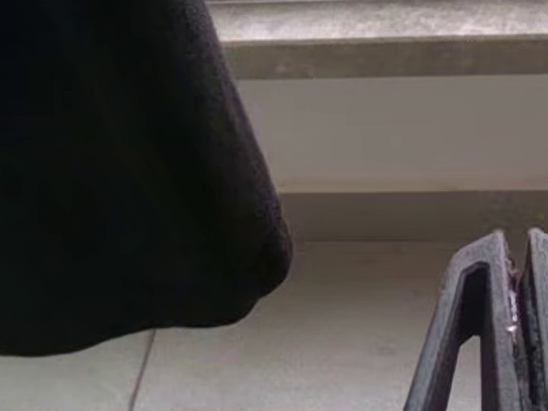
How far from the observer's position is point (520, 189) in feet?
3.026

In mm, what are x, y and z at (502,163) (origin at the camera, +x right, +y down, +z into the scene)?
(239, -45, 903)

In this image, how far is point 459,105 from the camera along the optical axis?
2.824 ft

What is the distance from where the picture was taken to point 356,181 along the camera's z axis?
3.135 ft

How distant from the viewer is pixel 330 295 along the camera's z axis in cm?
96.7

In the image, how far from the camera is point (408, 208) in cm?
97.0

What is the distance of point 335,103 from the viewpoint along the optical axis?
2.920ft

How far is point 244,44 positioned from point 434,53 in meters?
0.179

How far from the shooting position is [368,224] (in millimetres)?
998

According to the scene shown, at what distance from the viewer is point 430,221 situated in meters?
0.977

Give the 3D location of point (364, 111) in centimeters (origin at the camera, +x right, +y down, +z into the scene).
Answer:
(9.2, -9.3, 88.9)

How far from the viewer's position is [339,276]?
98.4 cm

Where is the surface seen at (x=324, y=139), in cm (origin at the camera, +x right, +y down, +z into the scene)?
(5.5, -6.8, 92.4)
